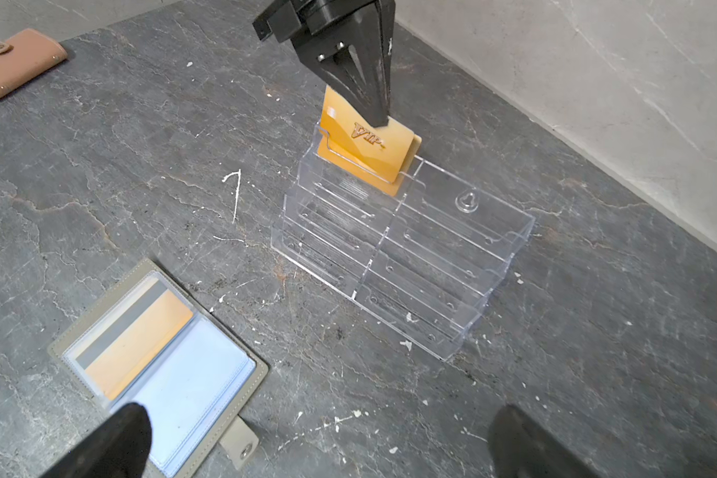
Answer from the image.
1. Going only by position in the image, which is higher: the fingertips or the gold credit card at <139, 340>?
the gold credit card at <139, 340>
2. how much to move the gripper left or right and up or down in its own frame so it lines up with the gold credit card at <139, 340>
16.3 centimetres left, 13.5 centimetres down
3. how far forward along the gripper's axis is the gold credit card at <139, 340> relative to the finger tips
approximately 16.5 centimetres
